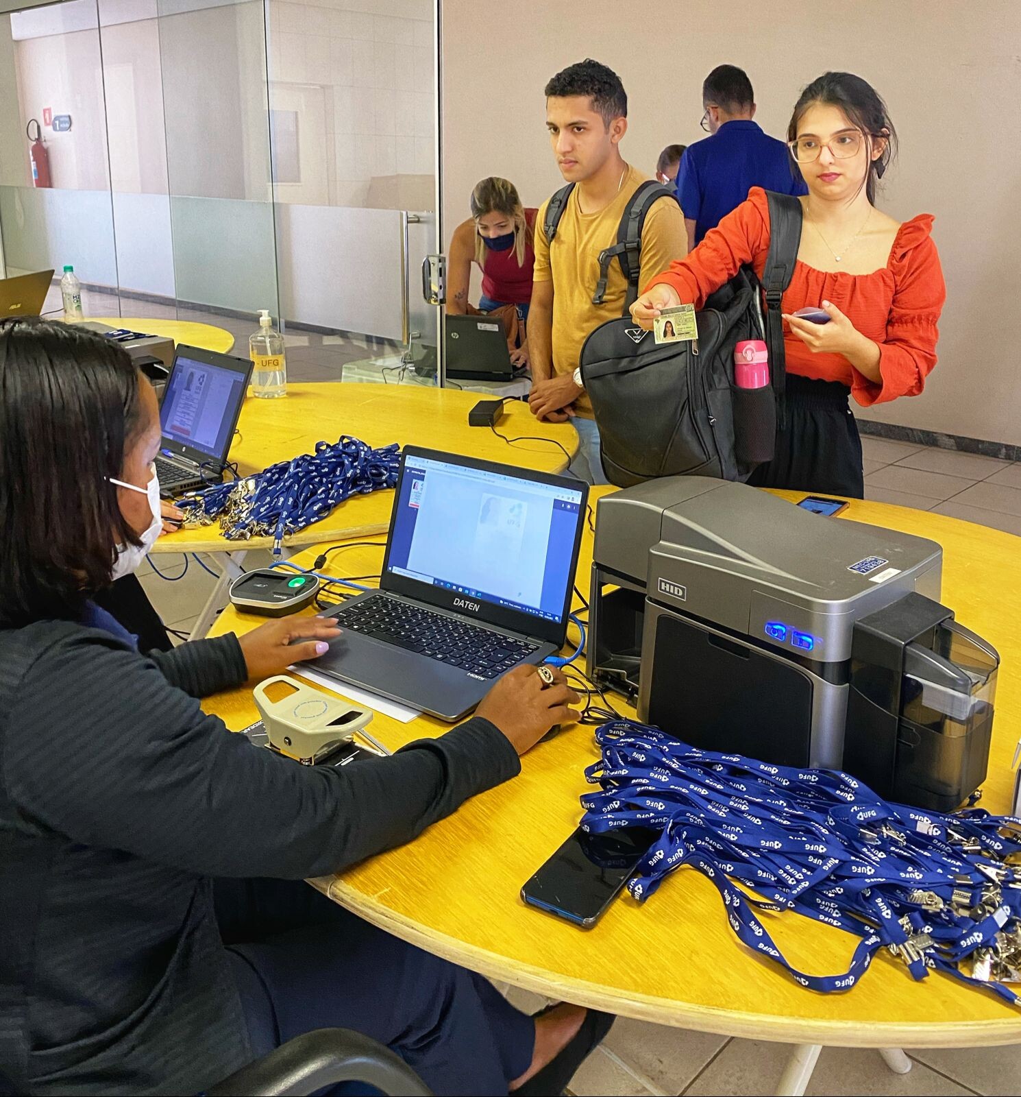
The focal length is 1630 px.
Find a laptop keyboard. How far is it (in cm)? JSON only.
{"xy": [434, 636], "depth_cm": 201.6}
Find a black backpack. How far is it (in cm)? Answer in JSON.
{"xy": [695, 378], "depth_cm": 239.0}
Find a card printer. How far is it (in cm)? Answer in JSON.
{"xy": [789, 637], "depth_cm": 165.7}
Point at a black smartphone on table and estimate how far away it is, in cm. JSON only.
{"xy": [588, 873], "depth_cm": 161.4}
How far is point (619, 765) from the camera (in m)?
1.739
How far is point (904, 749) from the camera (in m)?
1.653
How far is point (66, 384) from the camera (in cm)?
151.9
